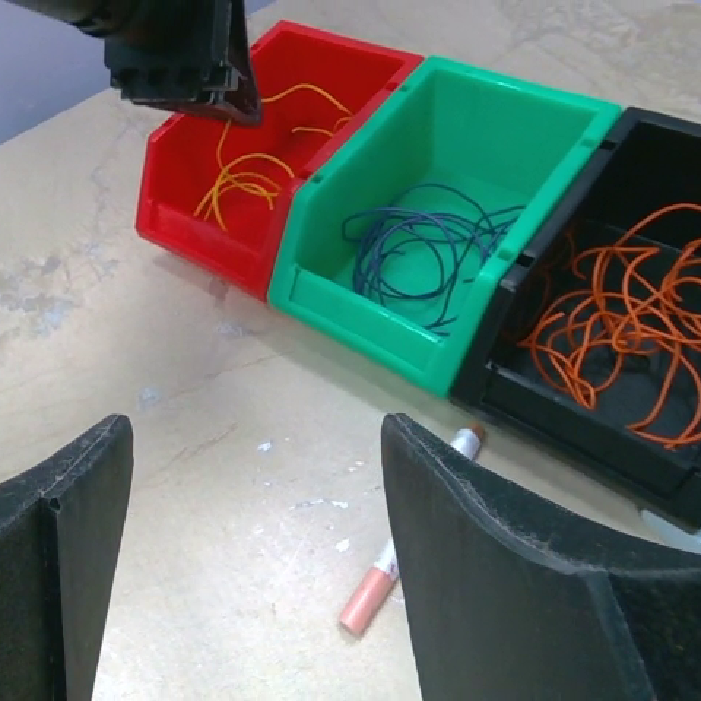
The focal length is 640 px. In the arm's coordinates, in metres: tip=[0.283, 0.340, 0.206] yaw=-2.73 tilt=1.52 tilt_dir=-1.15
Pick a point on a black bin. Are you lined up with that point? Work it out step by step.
Black bin: pixel (669, 161)
Where the gripper would land if it went straight down: (340, 619)
Gap right in the image ≈ 0.198 m
Gap up in the image ≈ 0.205 m
Image right, in the arm's axes = (cos(yaw), sin(yaw)) = (cos(-2.73), sin(-2.73)) = (-0.916, -0.400)
Image up, in the arm's axes = (-sin(yaw), cos(yaw)) = (0.400, -0.916)
Move = gap right · image right + gap up · image up = 0.198 · (-0.916, -0.400) + 0.205 · (0.400, -0.916) = (-0.099, -0.267) m
Goal = tip + move = (0.283, 0.340) + (-0.099, -0.267) = (0.184, 0.073) m
Distance to move = √((-0.099)² + (-0.267)²) = 0.285 m
Lined up (within 0.02 m)? 0.285 ≥ 0.02, so no
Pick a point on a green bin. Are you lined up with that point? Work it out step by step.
Green bin: pixel (479, 132)
Where the gripper would land if it went straight down: (340, 619)
Gap right in the image ≈ 0.115 m
Gap up in the image ≈ 0.276 m
Image right, in the arm's axes = (cos(yaw), sin(yaw)) = (cos(-2.73), sin(-2.73)) = (-0.916, -0.400)
Image up, in the arm's axes = (-sin(yaw), cos(yaw)) = (0.400, -0.916)
Move = gap right · image right + gap up · image up = 0.115 · (-0.916, -0.400) + 0.276 · (0.400, -0.916) = (0.005, -0.299) m
Goal = tip + move = (0.283, 0.340) + (0.005, -0.299) = (0.288, 0.041) m
Distance to move = √(0.005² + (-0.299)²) = 0.299 m
Lined up (within 0.02 m)? 0.299 ≥ 0.02, so no
